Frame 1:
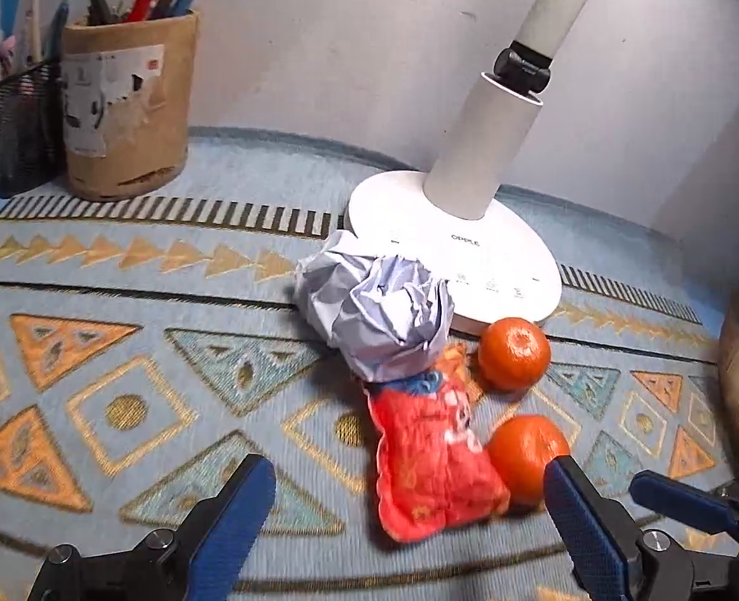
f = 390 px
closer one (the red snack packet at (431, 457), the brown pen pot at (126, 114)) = the red snack packet
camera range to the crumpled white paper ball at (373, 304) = 145 millimeters
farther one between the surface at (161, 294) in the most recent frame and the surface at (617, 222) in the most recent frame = the surface at (617, 222) in the most recent frame
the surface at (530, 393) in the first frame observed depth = 200 millimeters
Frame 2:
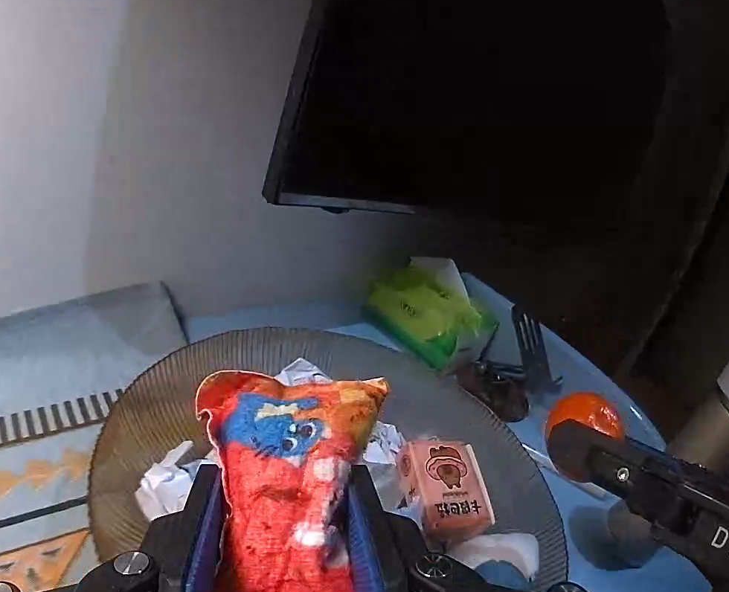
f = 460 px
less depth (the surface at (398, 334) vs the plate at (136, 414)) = the plate at (136, 414)
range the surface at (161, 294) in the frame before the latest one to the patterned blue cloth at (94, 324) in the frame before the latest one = 39 millimeters
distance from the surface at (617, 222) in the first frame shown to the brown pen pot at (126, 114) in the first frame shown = 461 millimeters
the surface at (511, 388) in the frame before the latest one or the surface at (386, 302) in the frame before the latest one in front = the surface at (386, 302) in the frame before the latest one
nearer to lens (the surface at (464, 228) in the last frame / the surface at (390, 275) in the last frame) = the surface at (390, 275) in the last frame
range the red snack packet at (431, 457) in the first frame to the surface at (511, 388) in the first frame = 72 millimeters
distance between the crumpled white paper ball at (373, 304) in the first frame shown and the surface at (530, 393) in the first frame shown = 114 millimeters
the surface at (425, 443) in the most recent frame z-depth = 251 millimeters
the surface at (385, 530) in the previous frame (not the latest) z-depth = 121 millimeters
